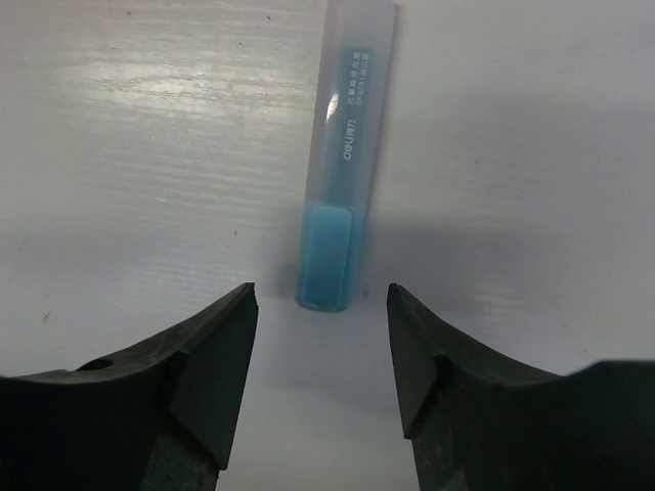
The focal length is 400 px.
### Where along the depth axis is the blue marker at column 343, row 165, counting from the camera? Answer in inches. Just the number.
5.7

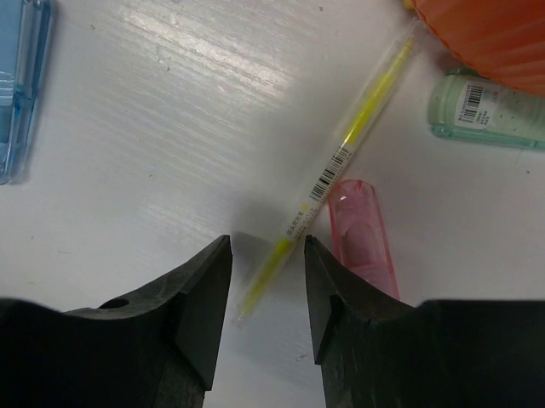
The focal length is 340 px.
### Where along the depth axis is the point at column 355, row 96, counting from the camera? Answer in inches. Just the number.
5.4

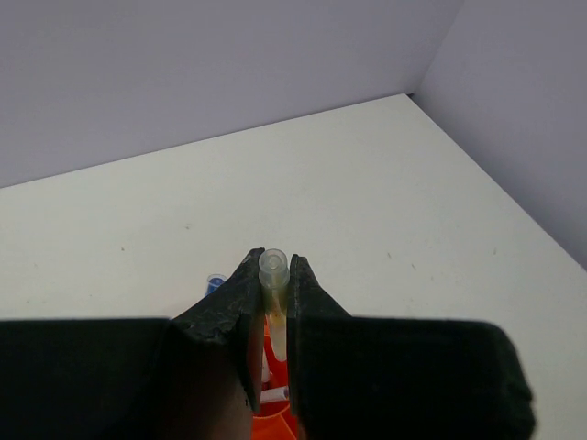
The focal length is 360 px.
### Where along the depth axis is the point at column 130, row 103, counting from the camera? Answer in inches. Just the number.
17.9

